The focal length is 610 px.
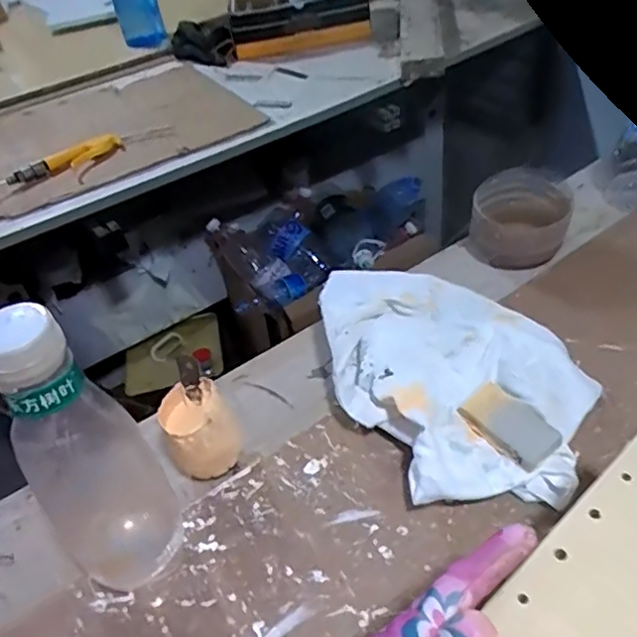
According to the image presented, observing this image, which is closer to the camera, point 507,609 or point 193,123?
point 507,609

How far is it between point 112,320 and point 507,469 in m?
1.293

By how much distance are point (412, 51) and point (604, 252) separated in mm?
771

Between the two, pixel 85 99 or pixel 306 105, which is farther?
pixel 85 99

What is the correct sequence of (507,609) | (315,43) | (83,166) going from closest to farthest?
(507,609) → (83,166) → (315,43)

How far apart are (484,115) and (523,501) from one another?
1280 millimetres

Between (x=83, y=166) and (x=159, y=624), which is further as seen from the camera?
(x=83, y=166)

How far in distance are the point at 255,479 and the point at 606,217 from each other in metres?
0.534

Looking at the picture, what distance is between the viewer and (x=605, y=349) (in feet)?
1.816

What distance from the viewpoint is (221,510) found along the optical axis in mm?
483

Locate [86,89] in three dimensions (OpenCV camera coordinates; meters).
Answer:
(-0.536, -0.529, 1.401)

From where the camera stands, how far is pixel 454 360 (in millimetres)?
523

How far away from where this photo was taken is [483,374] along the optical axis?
0.505 metres

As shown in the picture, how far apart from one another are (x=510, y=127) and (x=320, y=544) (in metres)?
1.348

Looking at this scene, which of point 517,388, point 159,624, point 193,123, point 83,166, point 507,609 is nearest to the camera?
point 507,609

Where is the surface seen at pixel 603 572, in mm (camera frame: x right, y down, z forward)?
(144, 128, 306)

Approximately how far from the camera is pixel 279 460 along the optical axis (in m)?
0.512

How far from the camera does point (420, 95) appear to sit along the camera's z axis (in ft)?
5.683

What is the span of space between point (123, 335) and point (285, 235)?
0.519 metres

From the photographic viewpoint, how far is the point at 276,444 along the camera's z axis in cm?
53.8

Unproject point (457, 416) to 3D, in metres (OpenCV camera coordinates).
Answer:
(0.113, 0.079, 0.490)

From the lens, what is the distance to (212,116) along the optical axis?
1.167 meters

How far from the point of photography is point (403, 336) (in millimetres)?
564
